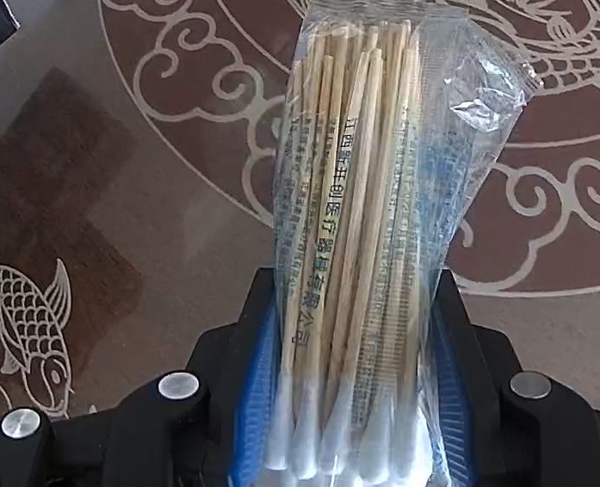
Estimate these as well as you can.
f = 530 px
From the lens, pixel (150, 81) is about 0.197 meters away.
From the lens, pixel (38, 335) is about 0.181 meters away.
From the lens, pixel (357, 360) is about 0.103 meters away.
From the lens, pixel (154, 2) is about 0.207 meters away.
